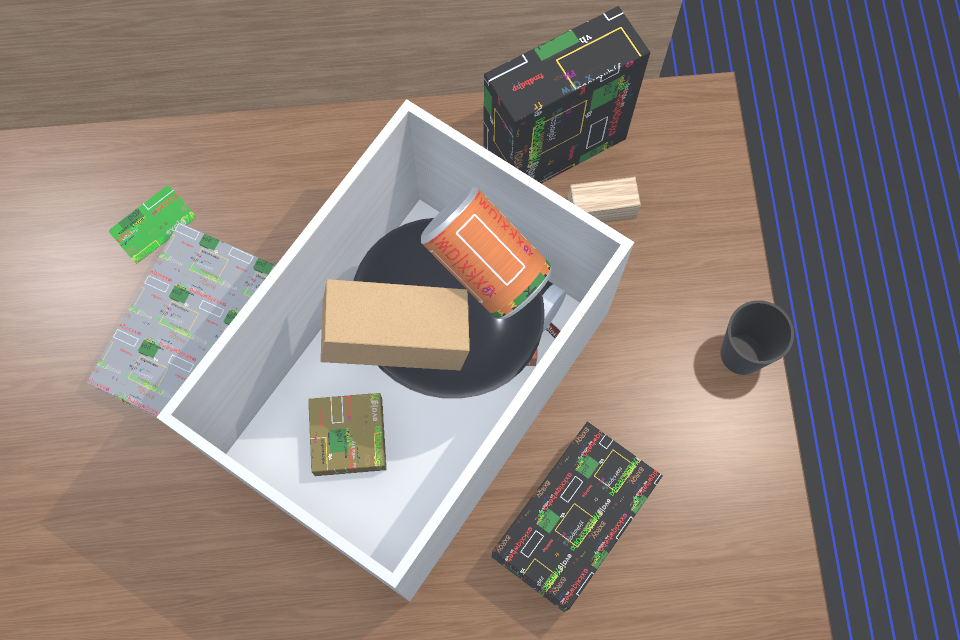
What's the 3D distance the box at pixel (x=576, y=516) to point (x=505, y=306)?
Roughly 23 centimeters.
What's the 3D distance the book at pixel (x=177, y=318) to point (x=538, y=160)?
Roughly 43 centimeters.
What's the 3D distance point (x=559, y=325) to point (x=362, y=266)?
Roughly 25 centimeters.
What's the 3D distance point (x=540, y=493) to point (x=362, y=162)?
Roughly 37 centimeters.
